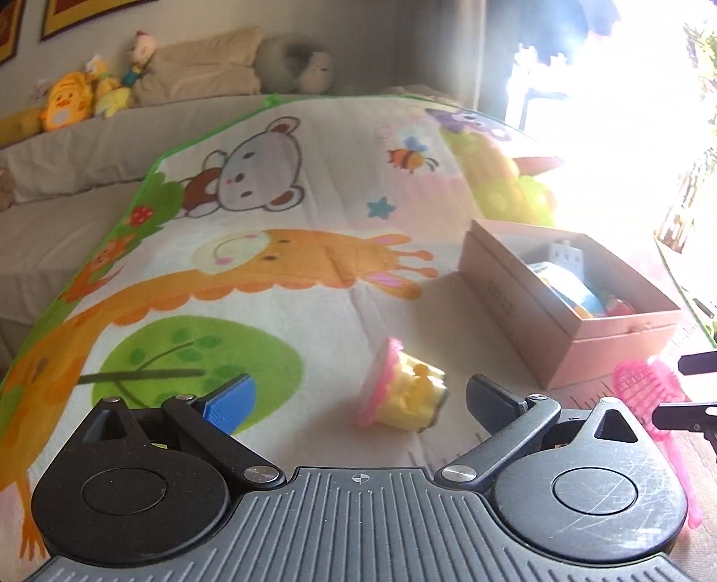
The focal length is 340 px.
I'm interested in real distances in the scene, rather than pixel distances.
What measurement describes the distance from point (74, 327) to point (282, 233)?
308 millimetres

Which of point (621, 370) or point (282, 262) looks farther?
point (282, 262)

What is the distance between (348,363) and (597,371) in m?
0.220

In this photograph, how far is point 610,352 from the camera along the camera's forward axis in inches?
8.90

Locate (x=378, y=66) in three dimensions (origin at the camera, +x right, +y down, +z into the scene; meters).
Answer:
(0.078, -0.916, 1.116)

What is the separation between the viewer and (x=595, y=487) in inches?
1.84

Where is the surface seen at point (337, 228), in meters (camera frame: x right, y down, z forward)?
(-0.033, -0.101, 0.497)

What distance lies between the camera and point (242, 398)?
120 mm

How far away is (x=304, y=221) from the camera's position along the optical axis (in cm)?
51.1

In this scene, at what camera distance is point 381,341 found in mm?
272

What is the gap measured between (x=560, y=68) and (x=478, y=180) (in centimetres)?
185.3

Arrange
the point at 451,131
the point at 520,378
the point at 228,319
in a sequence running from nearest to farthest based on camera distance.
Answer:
1. the point at 520,378
2. the point at 228,319
3. the point at 451,131

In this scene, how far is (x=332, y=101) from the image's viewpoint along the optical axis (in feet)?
1.975

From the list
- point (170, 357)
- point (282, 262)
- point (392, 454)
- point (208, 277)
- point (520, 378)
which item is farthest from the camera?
point (282, 262)

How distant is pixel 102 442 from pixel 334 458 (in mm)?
140

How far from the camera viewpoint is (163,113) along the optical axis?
879mm

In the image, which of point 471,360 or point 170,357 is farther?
point 471,360

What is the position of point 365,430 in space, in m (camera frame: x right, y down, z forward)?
(0.004, 0.083, 0.196)

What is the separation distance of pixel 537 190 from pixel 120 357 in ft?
2.041

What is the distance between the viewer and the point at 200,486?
5.3 centimetres

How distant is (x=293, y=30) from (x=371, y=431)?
1.391 m

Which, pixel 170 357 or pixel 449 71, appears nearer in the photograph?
pixel 170 357

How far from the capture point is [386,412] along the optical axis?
185 millimetres
